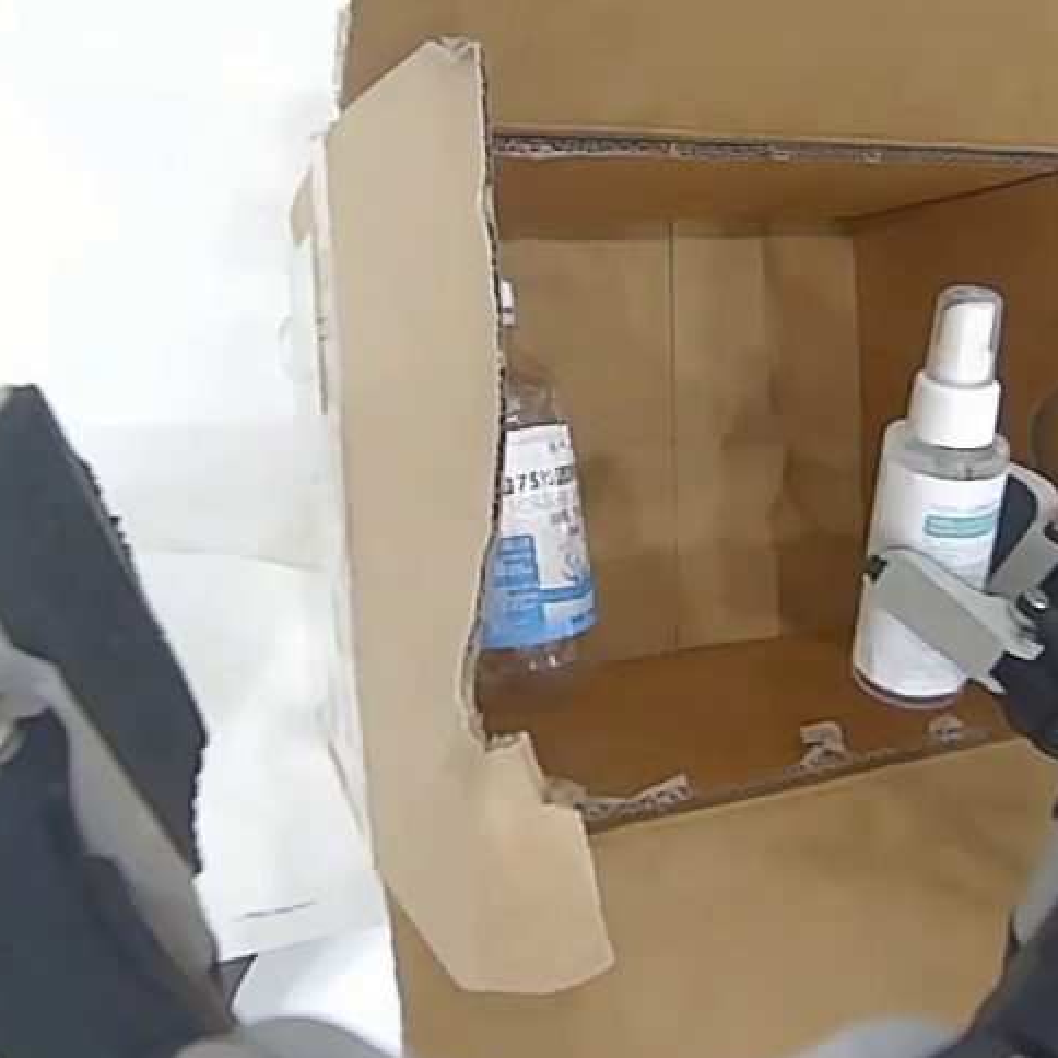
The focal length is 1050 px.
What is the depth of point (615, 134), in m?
0.34
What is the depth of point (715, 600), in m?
0.54
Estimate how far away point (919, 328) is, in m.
0.52
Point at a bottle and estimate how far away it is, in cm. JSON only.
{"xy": [938, 466], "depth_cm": 33.4}
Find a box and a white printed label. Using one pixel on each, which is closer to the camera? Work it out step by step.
Box: at (724, 57), depth ≈ 32.8 cm
White printed label: at (541, 580), depth ≈ 44.6 cm
Comparison: 32.8 < 44.6
Closer: box
